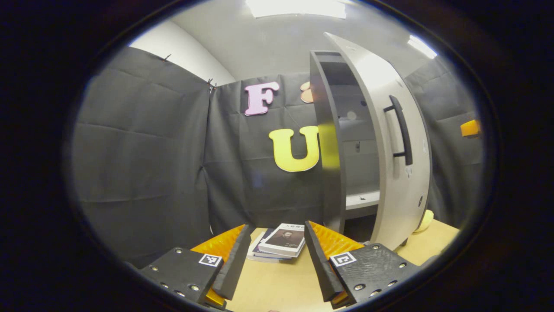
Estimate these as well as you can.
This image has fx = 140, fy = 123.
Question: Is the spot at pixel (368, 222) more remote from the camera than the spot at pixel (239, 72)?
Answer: no

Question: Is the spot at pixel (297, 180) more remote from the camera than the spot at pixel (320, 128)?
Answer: yes

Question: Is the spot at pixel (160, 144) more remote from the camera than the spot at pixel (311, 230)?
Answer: yes

